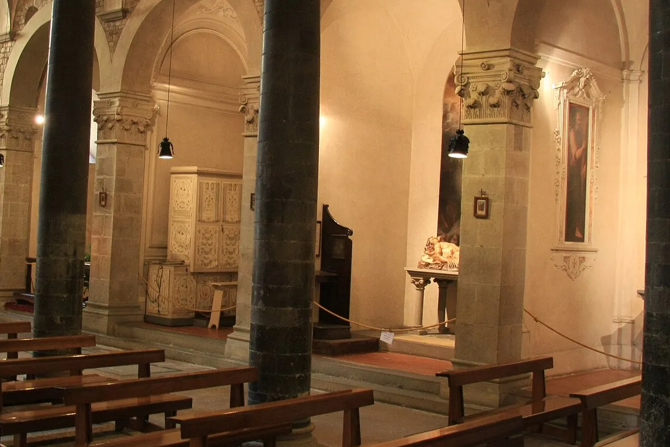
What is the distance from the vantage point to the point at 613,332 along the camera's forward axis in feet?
42.1

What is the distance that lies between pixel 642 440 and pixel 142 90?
11.5 meters

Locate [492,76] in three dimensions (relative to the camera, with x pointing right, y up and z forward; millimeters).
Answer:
(1803, 1701, 10302)

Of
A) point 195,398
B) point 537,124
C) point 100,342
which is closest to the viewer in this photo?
point 195,398

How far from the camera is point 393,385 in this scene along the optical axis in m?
10.6

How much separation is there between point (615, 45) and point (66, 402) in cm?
993

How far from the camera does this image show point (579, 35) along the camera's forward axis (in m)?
11.9

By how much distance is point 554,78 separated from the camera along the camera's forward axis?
11530 mm

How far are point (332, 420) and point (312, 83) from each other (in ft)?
11.5

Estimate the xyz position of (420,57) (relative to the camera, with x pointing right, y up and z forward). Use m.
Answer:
(1.43, 2.81, 15.01)

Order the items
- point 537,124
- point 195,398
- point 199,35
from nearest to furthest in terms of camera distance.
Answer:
1. point 195,398
2. point 537,124
3. point 199,35

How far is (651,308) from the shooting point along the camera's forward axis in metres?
5.02

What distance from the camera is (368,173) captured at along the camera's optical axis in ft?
48.0

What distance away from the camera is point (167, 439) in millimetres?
5707

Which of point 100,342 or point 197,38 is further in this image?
point 197,38

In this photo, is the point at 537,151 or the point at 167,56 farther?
the point at 167,56

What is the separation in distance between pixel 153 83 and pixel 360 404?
10525 millimetres

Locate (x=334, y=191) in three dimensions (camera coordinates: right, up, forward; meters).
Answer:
(-0.02, 0.52, 14.24)

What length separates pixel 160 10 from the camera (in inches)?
563

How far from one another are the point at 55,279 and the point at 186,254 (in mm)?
5948

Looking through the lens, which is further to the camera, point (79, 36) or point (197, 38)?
point (197, 38)

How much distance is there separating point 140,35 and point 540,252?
7440mm

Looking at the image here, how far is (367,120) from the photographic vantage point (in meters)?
14.6
